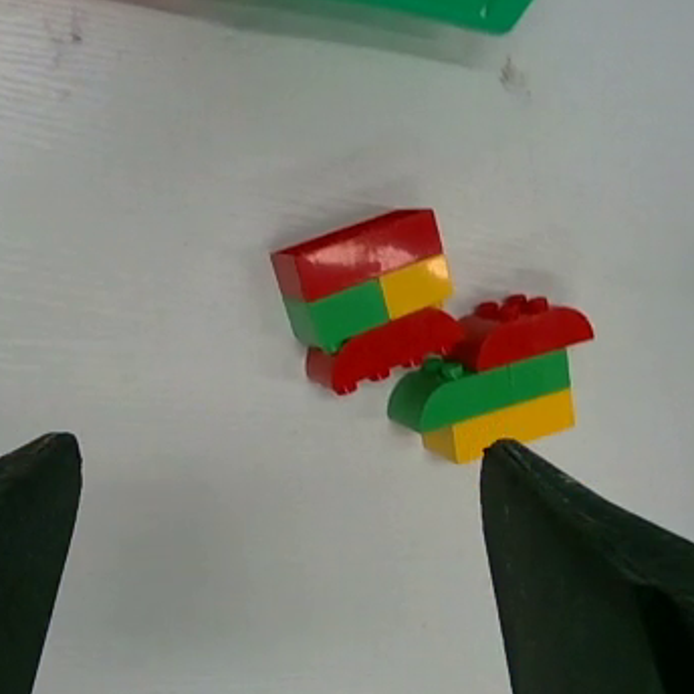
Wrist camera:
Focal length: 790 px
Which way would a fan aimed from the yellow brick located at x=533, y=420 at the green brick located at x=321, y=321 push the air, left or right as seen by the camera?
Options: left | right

left

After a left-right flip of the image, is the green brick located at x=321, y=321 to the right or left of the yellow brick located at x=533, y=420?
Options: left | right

right

